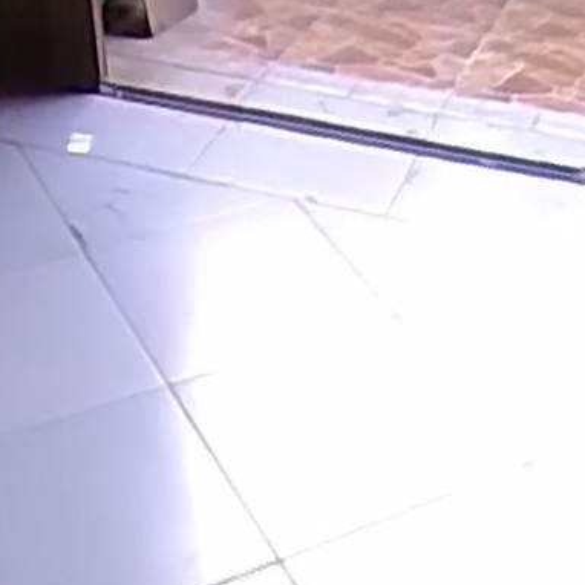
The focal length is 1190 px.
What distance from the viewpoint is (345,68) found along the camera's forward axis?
8.412 feet

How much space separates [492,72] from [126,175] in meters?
0.84

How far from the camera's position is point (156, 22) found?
106.70 inches

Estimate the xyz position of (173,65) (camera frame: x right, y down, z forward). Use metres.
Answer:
(-0.247, -0.482, 2.687)

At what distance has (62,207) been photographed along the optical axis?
7.334 ft

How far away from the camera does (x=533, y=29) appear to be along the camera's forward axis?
108.86 inches

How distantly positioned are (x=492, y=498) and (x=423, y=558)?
0.17 meters

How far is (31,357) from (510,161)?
0.95m

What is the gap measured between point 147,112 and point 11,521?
993mm

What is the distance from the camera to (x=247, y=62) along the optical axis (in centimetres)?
266.9

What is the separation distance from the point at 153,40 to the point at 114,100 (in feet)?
1.11

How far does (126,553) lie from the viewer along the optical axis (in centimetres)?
160.6

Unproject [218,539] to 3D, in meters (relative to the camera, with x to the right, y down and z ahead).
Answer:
(-0.100, 0.333, 1.603)

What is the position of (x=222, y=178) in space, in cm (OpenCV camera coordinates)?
(-12.9, -21.4, 235.8)

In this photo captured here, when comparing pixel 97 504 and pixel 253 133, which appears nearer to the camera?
pixel 97 504

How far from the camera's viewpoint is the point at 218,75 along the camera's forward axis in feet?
8.72

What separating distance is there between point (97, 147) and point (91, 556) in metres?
0.95

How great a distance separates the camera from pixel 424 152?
2.31 metres

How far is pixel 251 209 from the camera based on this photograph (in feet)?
7.38
